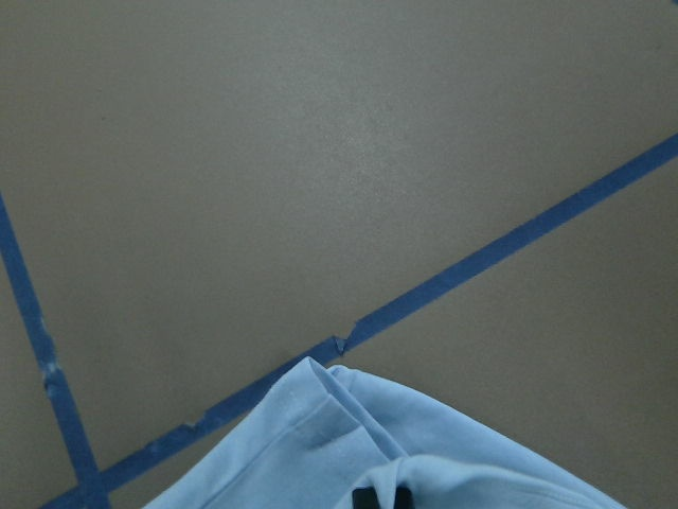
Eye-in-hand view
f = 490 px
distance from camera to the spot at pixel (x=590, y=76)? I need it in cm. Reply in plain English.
The depth of the spot at pixel (x=590, y=76) is 27.0 centimetres.
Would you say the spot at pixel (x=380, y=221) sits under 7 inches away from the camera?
No.
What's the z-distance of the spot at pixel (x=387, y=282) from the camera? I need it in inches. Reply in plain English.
The distance from the camera to the spot at pixel (x=387, y=282) is 9.4 inches.
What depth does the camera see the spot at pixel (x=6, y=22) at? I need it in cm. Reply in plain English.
The camera is separated from the spot at pixel (x=6, y=22) by 32.7 centimetres.
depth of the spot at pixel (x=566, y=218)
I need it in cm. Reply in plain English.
The spot at pixel (x=566, y=218) appears at a camera distance of 24.2 centimetres.
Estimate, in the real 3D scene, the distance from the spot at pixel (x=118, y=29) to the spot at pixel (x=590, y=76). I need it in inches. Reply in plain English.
Straight-line distance, the spot at pixel (x=118, y=29) to the spot at pixel (x=590, y=76): 11.4 inches.
